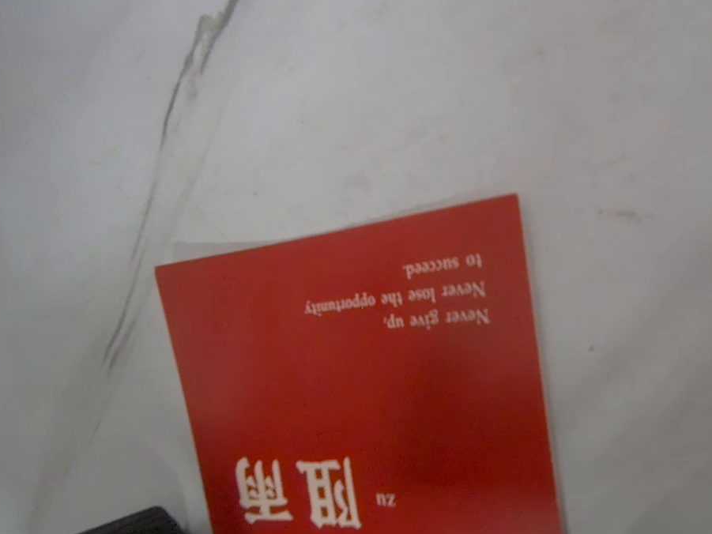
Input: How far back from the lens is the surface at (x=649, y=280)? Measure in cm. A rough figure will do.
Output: Looks like 8 centimetres.
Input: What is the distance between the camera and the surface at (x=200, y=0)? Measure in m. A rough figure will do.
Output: Somewhere near 0.13 metres.
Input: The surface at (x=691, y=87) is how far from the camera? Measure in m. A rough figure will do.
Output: I'd estimate 0.08 metres.
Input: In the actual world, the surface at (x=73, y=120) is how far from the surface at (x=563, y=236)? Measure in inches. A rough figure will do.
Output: About 5 inches apart.
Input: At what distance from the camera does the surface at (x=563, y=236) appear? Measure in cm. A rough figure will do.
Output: It's about 9 centimetres away.
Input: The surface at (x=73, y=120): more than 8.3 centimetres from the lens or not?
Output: yes
